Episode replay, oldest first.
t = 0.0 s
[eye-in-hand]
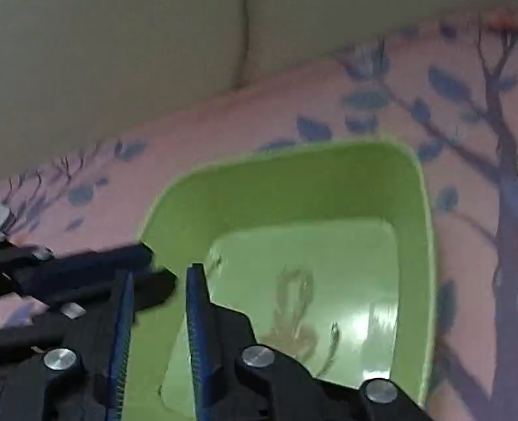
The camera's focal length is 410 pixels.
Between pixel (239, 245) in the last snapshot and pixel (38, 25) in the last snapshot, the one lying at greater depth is pixel (38, 25) in the last snapshot.
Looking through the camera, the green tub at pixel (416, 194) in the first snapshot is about 19 centimeters away.
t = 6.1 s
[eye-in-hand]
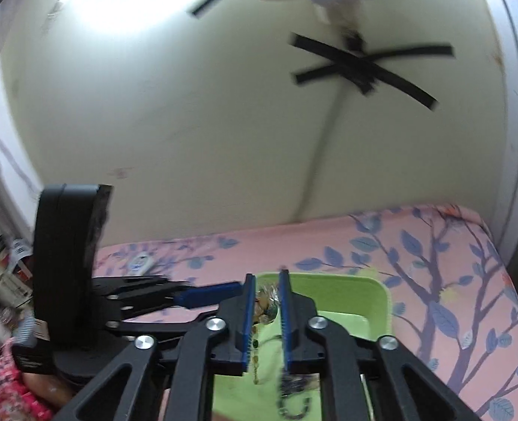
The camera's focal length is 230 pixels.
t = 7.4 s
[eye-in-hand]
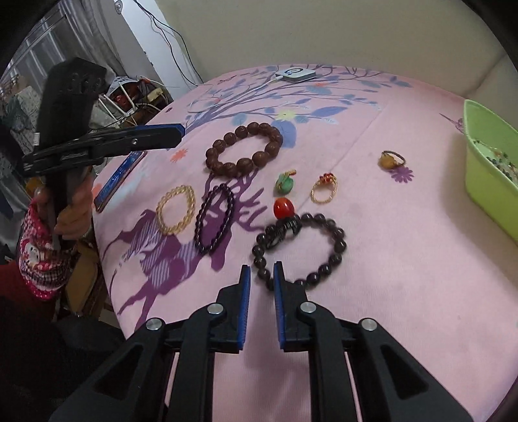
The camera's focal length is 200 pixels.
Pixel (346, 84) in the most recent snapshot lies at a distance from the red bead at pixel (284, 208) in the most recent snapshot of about 30 centimeters.
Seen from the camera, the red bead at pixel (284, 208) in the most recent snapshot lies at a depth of 14 centimeters.
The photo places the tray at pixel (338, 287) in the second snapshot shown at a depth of 23 centimeters.
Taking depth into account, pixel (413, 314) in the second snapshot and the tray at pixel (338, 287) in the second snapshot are 10 centimeters apart.
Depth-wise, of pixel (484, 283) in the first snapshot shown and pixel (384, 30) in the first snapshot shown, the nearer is pixel (484, 283) in the first snapshot shown.
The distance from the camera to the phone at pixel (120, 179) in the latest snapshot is 32 centimeters.
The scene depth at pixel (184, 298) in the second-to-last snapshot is 16 centimeters.
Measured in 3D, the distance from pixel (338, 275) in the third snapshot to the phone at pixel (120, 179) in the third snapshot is 41 centimeters.
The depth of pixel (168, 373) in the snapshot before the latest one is 6 centimeters.
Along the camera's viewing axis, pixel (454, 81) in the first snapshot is 30 centimeters out.
